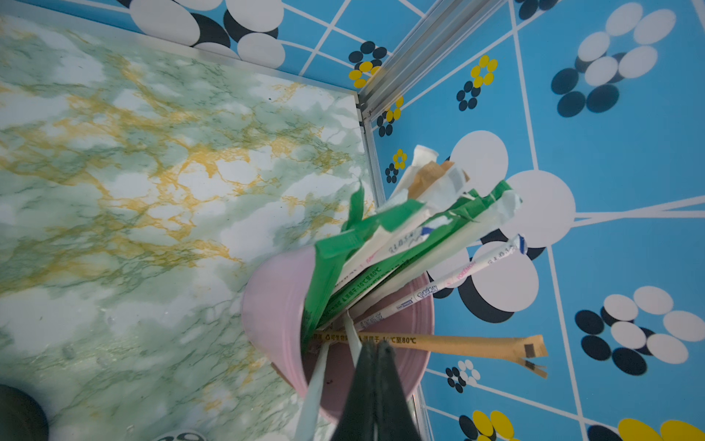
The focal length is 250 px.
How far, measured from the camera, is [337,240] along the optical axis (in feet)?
0.263

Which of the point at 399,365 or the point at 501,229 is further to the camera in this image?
the point at 501,229

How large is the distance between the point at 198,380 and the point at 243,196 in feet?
0.527

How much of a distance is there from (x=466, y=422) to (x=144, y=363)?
38.0 centimetres

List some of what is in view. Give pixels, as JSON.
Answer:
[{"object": "pink holder", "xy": [274, 305]}]

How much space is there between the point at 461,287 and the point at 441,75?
0.886ft

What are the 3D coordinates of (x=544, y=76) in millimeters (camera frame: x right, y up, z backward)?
(170, 128, -244)

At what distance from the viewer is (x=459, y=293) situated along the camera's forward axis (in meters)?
0.336

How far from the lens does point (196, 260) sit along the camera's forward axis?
22.7 cm

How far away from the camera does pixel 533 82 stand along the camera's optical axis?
25.1cm

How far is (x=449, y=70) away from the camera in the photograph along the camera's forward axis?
1.059ft

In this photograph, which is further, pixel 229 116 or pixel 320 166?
pixel 320 166

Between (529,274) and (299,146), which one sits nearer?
(529,274)

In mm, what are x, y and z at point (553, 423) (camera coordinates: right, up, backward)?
(191, -209, -261)

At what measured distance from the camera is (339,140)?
0.350 metres

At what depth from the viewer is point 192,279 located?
0.223m

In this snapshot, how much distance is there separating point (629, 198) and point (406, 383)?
22.9 centimetres

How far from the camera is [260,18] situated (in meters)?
0.268
